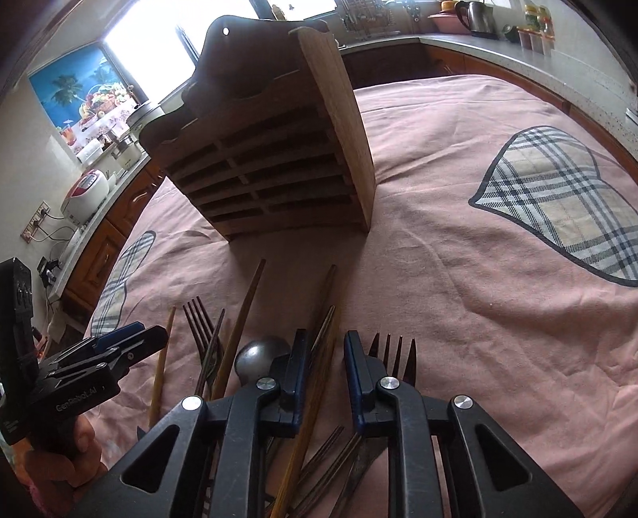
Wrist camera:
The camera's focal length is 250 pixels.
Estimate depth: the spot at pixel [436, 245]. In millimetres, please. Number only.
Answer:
144
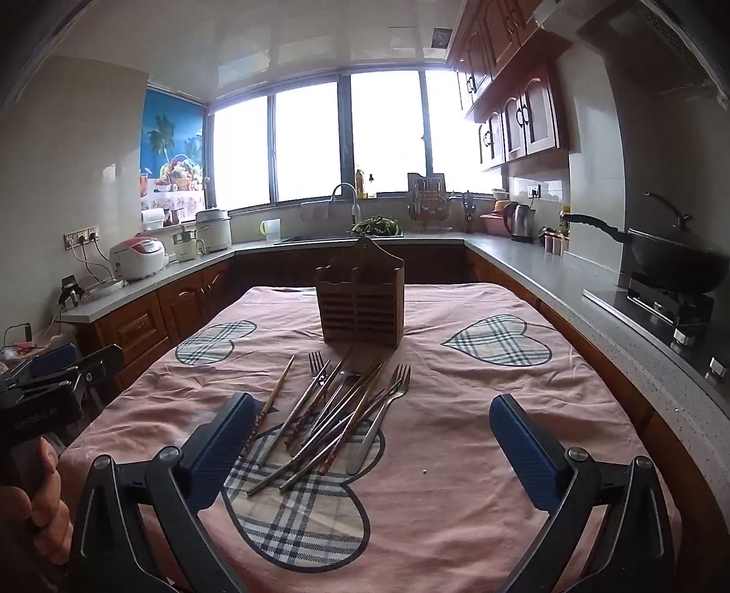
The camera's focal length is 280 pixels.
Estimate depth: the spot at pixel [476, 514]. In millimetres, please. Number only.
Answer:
202
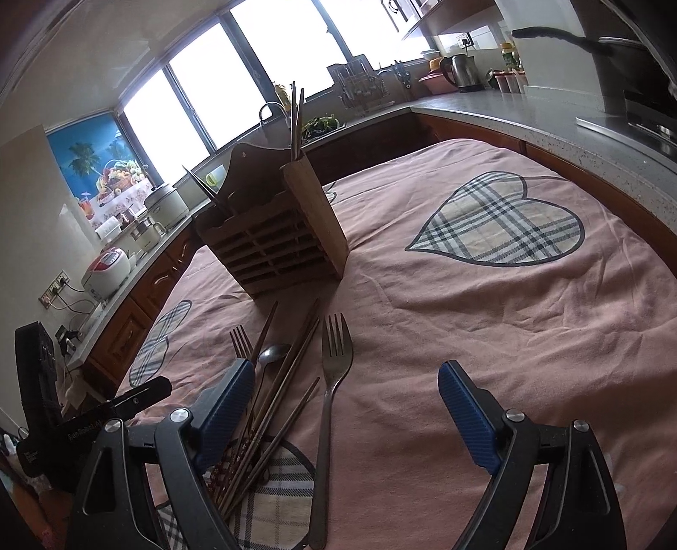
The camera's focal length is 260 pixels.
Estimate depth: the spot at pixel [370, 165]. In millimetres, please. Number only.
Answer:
1283
